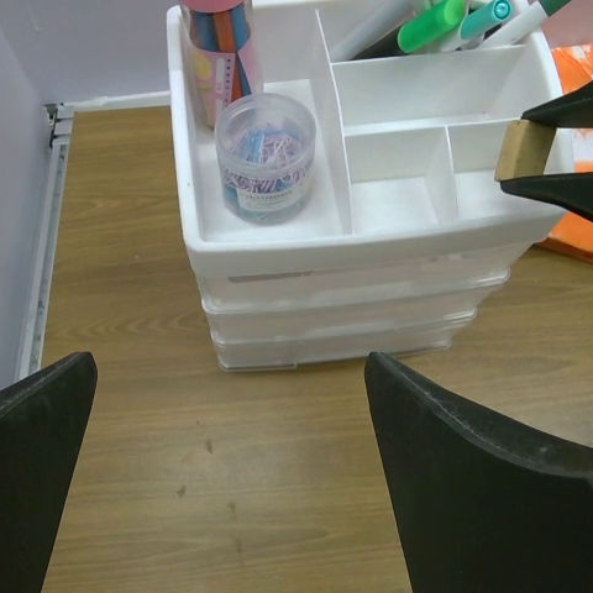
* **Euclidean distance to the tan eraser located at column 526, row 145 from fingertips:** 20.4cm
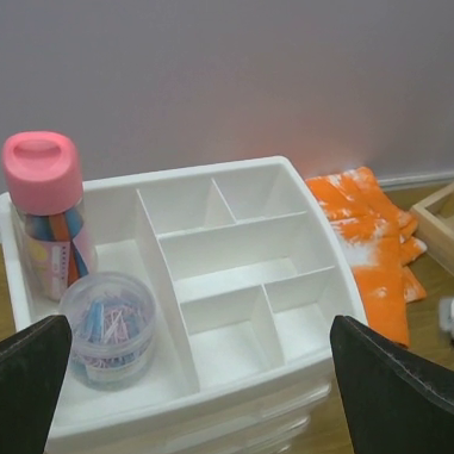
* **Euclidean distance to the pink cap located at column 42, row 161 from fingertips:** 16.1cm
